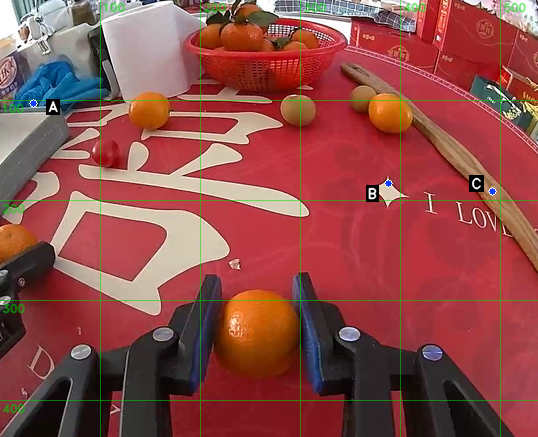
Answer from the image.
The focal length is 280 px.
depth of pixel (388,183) 17.5 centimeters
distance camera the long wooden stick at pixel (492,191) 15.9 centimeters
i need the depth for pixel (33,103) 24.0 centimeters
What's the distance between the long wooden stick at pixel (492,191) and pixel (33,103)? 50.0 centimeters
